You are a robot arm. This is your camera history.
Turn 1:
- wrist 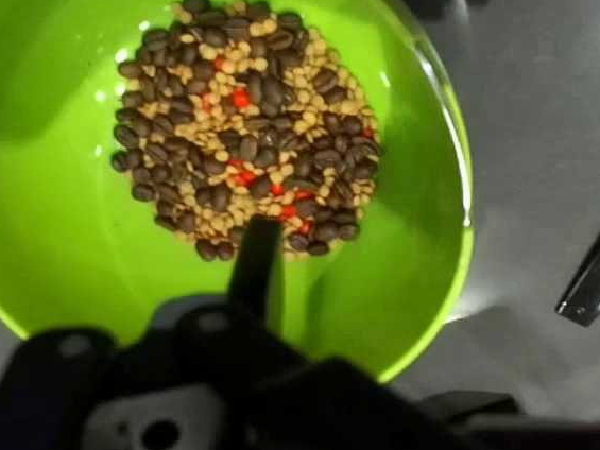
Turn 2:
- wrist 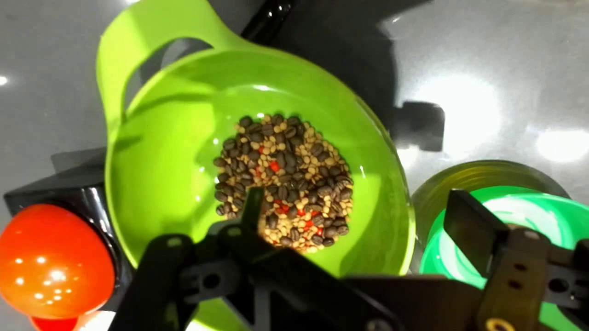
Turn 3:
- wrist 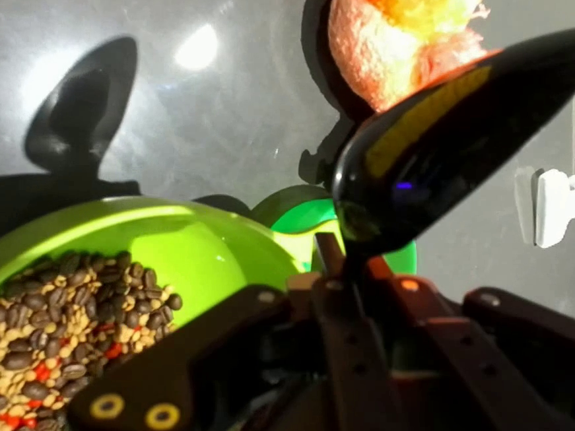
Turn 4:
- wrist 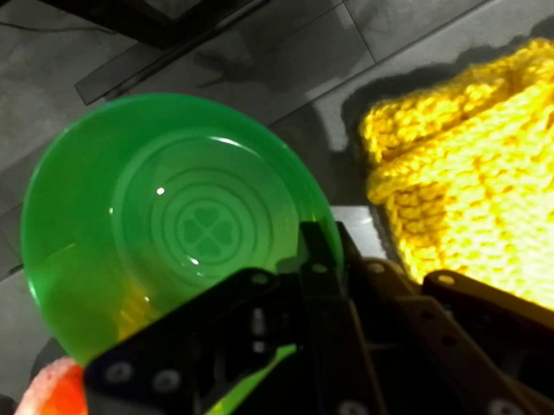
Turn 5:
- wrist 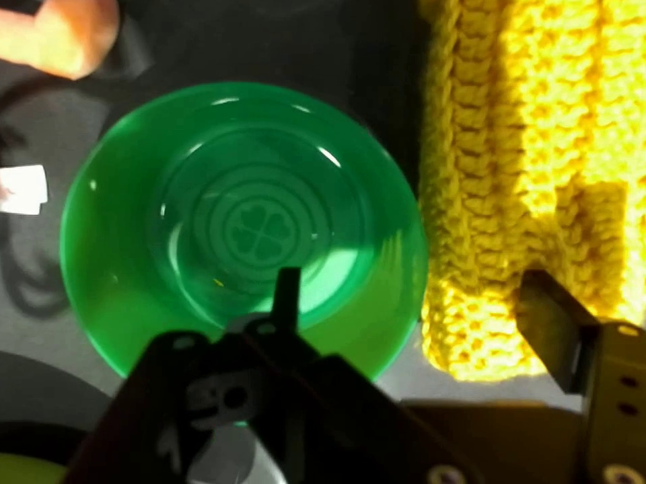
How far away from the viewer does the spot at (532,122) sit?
14.8 cm.
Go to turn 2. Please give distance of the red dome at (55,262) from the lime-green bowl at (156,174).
8.3 cm.
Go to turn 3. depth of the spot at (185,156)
26.3 cm.
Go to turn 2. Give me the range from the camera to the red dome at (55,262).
22.0 cm.
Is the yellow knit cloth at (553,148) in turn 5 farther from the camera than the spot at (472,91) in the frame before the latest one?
No.
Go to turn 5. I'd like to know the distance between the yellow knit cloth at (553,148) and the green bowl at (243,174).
10.9 cm.
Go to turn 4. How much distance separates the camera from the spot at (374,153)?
19.7 cm.
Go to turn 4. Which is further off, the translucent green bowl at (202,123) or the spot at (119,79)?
The spot at (119,79).
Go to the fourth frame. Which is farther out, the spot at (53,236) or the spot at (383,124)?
The spot at (383,124).
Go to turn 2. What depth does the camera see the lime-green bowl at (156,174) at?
23.4 cm.
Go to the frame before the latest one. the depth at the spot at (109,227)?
18.8 cm.
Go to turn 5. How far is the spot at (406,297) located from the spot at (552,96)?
7.8 cm.
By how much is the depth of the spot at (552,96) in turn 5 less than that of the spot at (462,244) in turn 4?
4.4 cm.
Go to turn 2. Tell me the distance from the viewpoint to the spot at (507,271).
9.0 cm.
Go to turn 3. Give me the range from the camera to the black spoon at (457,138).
11.5 cm.
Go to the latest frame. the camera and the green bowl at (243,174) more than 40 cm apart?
No.
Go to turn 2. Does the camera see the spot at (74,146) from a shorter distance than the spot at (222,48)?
No.
